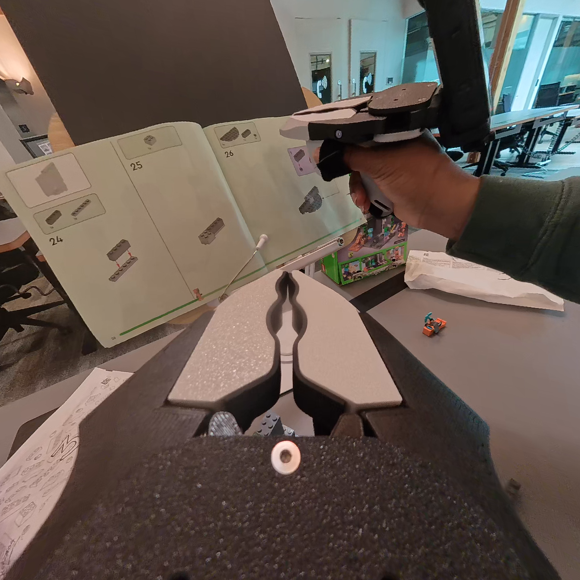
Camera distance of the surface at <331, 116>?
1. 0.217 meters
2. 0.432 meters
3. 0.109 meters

1

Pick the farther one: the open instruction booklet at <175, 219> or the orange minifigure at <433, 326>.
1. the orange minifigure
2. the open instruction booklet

1

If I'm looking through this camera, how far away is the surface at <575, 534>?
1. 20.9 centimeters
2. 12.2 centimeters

1

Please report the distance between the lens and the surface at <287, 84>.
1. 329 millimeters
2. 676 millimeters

1

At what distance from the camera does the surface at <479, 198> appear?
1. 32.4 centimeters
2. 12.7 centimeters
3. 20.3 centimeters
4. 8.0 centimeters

3

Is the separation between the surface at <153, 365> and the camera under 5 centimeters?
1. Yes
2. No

2

